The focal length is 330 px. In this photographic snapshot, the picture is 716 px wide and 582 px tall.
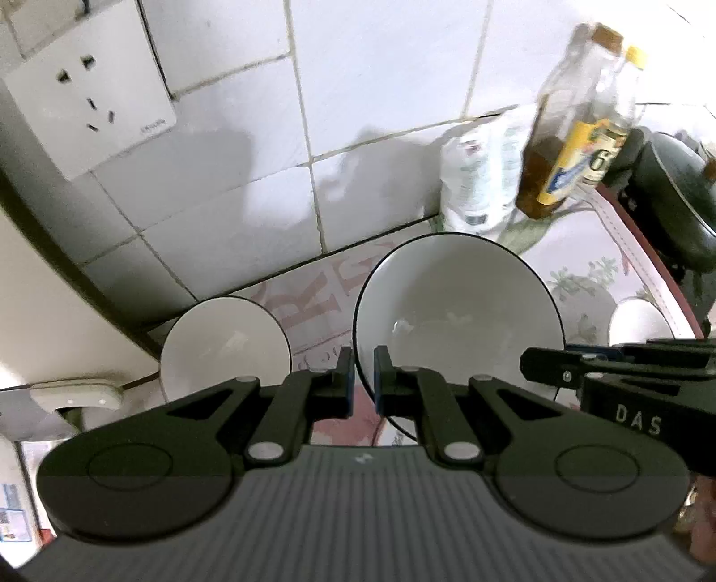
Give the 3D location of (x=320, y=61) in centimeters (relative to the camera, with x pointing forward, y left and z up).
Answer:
(18.0, 2.5, 13.7)

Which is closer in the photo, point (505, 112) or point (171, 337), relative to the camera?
point (171, 337)

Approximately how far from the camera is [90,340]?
21.1 centimetres

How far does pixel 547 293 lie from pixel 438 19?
0.195 meters

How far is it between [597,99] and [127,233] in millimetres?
452

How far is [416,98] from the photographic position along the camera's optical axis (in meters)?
0.238

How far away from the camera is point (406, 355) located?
6.54 inches

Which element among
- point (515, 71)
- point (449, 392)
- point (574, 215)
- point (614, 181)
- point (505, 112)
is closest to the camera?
point (449, 392)

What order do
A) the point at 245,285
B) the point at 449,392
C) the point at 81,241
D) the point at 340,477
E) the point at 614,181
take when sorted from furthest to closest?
the point at 614,181 > the point at 245,285 > the point at 81,241 > the point at 449,392 > the point at 340,477

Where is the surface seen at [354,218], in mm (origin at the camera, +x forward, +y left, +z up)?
(338, 6, 60)

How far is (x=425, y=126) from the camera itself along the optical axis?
0.879 ft

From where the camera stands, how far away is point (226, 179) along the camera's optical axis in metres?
0.228

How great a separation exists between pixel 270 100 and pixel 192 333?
7.91 inches

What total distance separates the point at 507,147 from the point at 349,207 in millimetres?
170

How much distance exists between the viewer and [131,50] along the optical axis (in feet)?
0.369

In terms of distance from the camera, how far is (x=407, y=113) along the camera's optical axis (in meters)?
0.248

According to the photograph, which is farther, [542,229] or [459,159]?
[542,229]

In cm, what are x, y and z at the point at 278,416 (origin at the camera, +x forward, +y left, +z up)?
(7.5, 2.0, -3.4)

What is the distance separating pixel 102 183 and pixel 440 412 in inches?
9.35

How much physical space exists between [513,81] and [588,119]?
0.092 meters

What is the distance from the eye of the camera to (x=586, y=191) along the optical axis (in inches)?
15.29

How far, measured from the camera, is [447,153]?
267mm
